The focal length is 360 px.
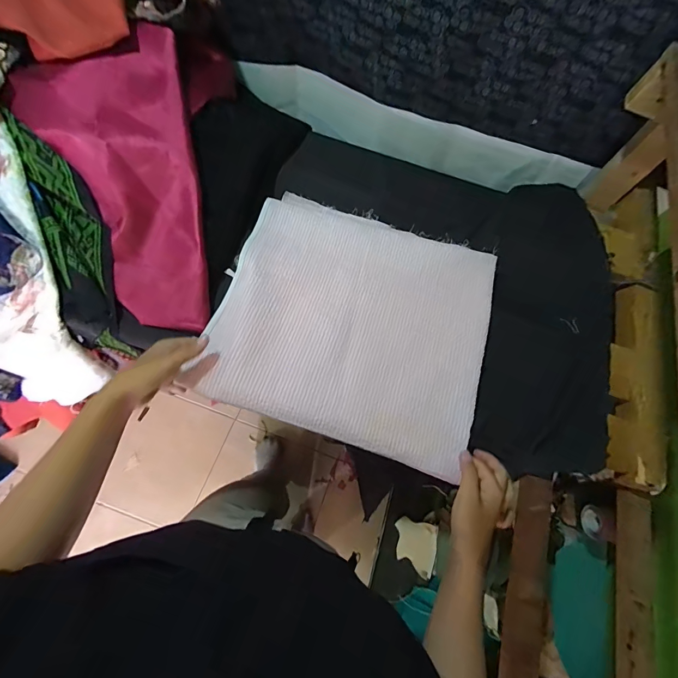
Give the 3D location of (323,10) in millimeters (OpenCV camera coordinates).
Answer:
(-28, -600, 661)

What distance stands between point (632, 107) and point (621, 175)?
15.4cm

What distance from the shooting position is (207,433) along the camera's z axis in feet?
4.348

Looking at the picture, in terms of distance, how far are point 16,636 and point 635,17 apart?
988 mm

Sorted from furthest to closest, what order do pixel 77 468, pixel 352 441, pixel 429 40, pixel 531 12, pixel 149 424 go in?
pixel 149 424
pixel 429 40
pixel 531 12
pixel 352 441
pixel 77 468

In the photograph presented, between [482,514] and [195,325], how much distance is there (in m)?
0.436

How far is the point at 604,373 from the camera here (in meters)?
0.558

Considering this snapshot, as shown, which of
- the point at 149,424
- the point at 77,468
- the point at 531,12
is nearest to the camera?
the point at 77,468

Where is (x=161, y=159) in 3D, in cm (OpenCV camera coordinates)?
(-25.0, -25.1, 50.8)

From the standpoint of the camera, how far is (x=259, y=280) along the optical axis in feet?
1.720

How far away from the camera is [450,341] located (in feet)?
1.723

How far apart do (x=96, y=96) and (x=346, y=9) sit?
1.520 ft

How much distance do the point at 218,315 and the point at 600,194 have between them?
0.761 m

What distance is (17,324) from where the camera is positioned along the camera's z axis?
0.495 metres

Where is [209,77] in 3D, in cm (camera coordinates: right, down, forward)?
(-23.8, -47.9, 66.3)

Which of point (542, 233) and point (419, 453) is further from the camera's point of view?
point (542, 233)

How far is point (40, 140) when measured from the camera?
461mm

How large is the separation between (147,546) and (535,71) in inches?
34.88

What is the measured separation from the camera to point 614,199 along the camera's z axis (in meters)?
0.721

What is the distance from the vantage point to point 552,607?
2.370 feet

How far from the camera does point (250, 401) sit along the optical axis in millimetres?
463

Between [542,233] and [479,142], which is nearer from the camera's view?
[542,233]
